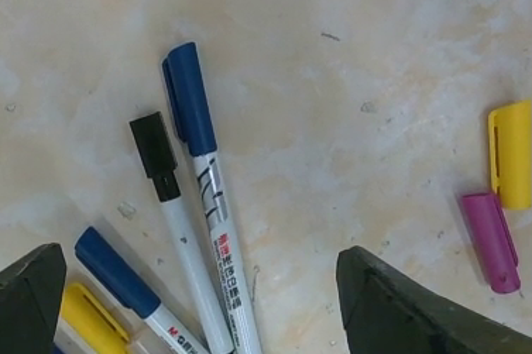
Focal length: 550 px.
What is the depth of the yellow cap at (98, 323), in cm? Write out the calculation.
Physical size ≈ 1.4 cm
Endpoints: (84, 338), (109, 313)
Apparent size = √((109 − 84)² + (338 − 313)²) = 35 px
Distance = focal length × physical size ÷ apparent size = 550 × 1.4 ÷ 35 = 22.0 cm
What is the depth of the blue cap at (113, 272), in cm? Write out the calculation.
Physical size ≈ 4.1 cm
Endpoints: (80, 237), (152, 314)
Apparent size = √((152 − 80)² + (314 − 237)²) = 105 px
Distance = focal length × physical size ÷ apparent size = 550 × 4.1 ÷ 105 = 21.5 cm
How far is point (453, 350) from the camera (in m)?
0.081
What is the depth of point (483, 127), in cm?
21.5
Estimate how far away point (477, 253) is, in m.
0.220
